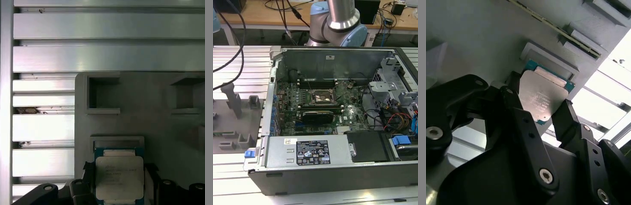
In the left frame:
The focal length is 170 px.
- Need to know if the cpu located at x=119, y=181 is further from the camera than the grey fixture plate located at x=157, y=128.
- No.
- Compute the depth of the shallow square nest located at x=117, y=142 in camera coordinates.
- About 177 mm.
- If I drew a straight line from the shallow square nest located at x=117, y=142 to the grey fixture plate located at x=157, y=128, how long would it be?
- About 49 mm.
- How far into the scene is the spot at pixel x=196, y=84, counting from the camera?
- About 181 mm.
